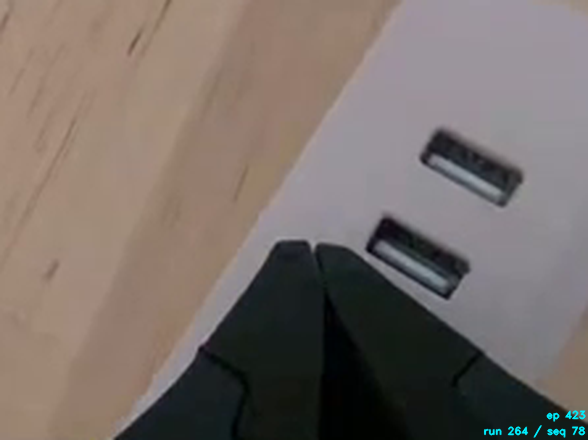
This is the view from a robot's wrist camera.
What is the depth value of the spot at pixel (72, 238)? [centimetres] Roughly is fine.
14 cm.

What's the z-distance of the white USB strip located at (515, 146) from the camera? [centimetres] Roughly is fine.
14 cm.

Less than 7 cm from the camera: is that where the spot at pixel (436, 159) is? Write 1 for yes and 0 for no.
0

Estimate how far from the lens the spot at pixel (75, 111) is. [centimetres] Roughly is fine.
15 cm.

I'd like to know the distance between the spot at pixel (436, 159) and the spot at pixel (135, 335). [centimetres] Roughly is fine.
6 cm.

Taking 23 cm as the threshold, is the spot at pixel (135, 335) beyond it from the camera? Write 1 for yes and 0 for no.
0

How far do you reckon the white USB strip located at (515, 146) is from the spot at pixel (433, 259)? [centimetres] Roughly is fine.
2 cm.

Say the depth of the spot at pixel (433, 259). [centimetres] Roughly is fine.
14 cm.

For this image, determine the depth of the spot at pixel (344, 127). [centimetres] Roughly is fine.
14 cm.

